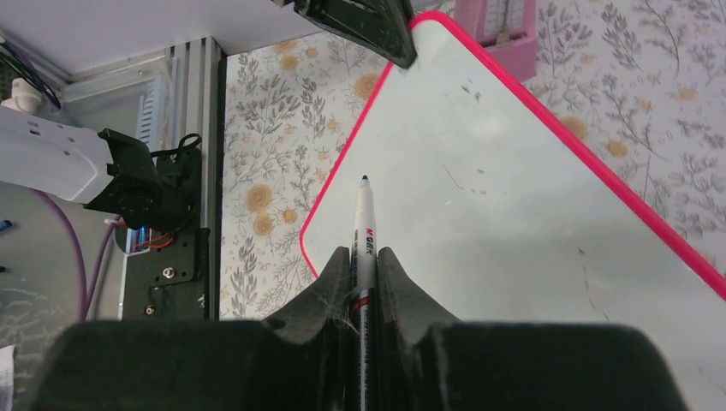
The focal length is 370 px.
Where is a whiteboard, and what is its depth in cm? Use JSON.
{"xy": [522, 235], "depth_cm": 22.3}
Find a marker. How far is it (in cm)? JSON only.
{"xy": [361, 374], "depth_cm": 9.4}
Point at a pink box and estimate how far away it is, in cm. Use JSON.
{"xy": [515, 49], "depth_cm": 43.2}
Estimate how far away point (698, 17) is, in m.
0.458
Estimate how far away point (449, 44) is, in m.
0.233
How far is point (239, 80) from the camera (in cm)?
57.9
